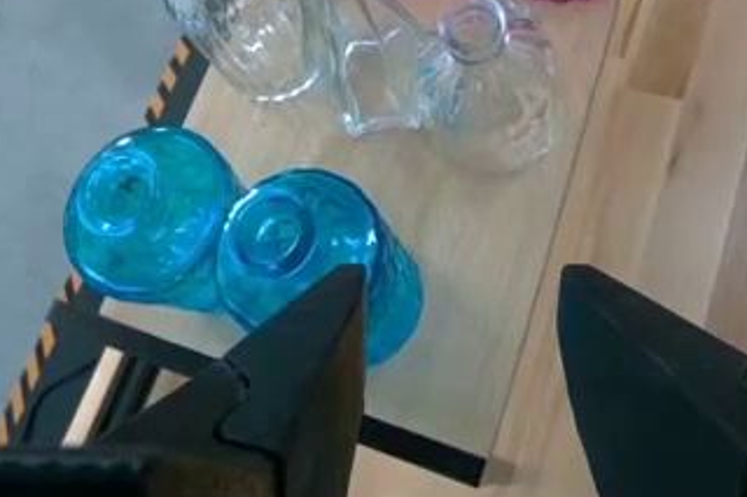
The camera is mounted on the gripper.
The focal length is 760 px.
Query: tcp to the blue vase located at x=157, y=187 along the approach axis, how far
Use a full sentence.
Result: Counting only the direction the gripper points, the blue vase located at x=157, y=187 is ahead of the jaw tips by 16.1 cm.
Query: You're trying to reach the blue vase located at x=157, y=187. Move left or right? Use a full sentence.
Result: Relative to my fingers, the blue vase located at x=157, y=187 is on my left.
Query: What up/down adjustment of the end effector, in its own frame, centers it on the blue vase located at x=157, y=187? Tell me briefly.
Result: It's 4.6 cm down.
